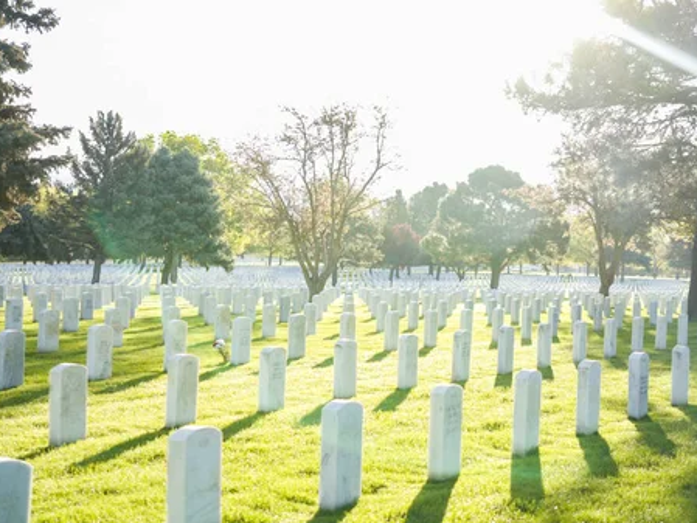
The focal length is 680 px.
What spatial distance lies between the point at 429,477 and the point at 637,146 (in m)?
14.8

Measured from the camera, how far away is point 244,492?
16.2 feet

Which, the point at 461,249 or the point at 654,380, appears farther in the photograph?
the point at 461,249

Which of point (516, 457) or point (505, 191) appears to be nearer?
point (516, 457)

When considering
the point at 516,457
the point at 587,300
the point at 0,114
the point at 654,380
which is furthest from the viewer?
the point at 587,300

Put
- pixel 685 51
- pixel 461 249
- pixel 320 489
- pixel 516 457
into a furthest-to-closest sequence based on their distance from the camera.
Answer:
pixel 461 249, pixel 685 51, pixel 516 457, pixel 320 489

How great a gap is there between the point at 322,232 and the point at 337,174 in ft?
7.96

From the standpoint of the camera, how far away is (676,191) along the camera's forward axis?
19581 mm

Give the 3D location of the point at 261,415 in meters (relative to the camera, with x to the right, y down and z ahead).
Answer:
(-0.96, 1.70, 7.57)

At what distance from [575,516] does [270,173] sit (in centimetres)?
2073

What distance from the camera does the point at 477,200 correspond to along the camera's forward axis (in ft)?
146

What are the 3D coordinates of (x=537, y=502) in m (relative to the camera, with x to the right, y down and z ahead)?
(1.35, 1.72, 4.78)

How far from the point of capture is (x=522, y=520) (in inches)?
174

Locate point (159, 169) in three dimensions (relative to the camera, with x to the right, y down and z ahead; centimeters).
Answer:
(-1081, -524, 3937)

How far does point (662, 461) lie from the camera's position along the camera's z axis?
230 inches

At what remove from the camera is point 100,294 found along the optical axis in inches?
801

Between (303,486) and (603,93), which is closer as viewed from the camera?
(303,486)

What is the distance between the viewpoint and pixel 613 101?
1528 centimetres

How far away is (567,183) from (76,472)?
83.9 ft

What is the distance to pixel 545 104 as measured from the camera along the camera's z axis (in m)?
16.8

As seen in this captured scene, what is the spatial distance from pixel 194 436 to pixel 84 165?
50.3 meters

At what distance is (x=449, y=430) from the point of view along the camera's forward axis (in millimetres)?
5296

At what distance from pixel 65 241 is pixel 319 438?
42.4 m
